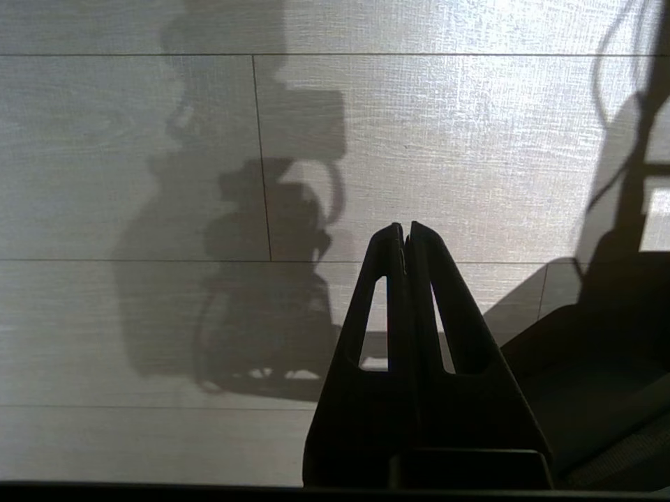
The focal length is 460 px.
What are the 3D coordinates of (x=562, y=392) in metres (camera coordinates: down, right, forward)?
(0.141, 0.226, 0.434)

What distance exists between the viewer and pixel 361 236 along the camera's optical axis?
0.447m

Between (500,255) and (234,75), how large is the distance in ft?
0.981

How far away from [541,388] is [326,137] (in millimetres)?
333

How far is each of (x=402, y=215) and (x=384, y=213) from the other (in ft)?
0.056

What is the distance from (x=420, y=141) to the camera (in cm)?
40.7

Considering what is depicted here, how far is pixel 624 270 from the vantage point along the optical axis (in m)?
0.439

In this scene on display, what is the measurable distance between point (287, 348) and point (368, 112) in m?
0.267

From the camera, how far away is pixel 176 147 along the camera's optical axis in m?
0.429

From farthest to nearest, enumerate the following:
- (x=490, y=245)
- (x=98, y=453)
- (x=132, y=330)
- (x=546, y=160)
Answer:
(x=98, y=453) → (x=132, y=330) → (x=490, y=245) → (x=546, y=160)

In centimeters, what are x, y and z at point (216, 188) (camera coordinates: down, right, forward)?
(-6.0, -11.1, 44.1)

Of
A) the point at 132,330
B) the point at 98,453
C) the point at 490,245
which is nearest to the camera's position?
the point at 490,245

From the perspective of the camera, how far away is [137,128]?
0.425 metres

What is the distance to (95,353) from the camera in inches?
21.13

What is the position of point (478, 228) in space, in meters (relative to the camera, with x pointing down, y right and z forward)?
(-0.023, 0.140, 0.434)

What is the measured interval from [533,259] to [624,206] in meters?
0.096

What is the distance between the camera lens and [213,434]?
0.573 meters

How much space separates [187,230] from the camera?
0.462 meters

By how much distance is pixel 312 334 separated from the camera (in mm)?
498

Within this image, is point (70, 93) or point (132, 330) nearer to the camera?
point (70, 93)

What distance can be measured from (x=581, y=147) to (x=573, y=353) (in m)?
0.226

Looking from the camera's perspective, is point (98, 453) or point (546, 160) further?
point (98, 453)

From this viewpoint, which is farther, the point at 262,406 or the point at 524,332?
the point at 262,406
